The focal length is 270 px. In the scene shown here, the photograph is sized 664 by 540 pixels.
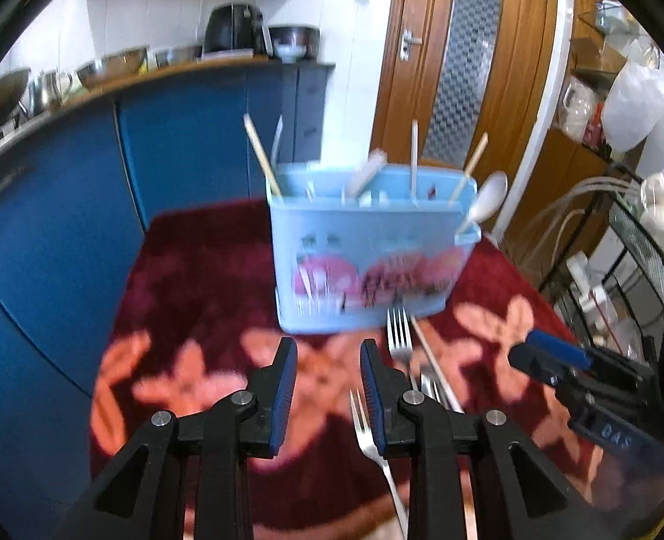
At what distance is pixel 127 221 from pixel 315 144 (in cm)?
120.7

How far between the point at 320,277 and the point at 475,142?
4.938 ft

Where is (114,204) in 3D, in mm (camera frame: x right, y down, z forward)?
(-458, -141, 430)

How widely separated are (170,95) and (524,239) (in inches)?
59.63

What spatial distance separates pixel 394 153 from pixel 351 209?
4.870 feet

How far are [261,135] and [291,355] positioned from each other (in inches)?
39.23

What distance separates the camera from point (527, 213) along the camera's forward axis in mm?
1140

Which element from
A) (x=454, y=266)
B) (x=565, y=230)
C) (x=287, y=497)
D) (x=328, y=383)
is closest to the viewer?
(x=287, y=497)

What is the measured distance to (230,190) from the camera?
33.64 inches

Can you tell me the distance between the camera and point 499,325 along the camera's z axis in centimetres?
28.9

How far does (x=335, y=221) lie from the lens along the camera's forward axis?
0.19 meters

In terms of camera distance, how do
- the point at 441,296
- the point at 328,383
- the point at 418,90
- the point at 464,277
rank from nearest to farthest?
the point at 328,383
the point at 441,296
the point at 464,277
the point at 418,90

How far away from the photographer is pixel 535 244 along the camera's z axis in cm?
100.5

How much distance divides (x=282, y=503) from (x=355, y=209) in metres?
0.21

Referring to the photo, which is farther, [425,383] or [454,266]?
[454,266]

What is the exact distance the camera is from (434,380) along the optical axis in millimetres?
224

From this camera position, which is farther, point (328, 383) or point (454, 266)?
point (454, 266)

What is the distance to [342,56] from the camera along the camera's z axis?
46.25 inches

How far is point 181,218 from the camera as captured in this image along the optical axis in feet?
1.30

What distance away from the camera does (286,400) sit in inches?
3.33

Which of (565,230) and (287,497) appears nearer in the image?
(287,497)

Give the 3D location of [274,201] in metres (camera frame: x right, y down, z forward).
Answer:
(-0.038, -0.045, 0.175)

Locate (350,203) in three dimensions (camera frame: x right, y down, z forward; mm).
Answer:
(13, -45, 182)
